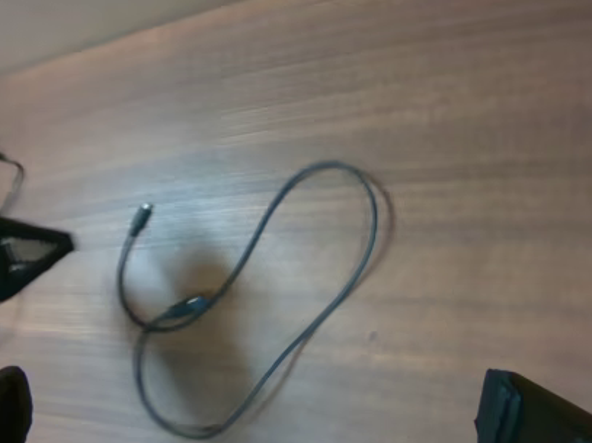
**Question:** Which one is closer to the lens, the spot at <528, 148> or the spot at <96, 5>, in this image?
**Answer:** the spot at <528, 148>

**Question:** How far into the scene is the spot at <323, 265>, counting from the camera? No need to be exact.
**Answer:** 42 cm

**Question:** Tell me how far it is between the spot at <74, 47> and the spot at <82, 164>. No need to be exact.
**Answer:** 18 cm

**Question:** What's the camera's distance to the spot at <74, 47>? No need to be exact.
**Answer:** 62 cm

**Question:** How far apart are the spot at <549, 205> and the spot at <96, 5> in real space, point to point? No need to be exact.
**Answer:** 52 cm

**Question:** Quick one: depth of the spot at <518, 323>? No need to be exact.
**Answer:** 35 cm

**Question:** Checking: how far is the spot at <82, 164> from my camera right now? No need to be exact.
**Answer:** 57 cm

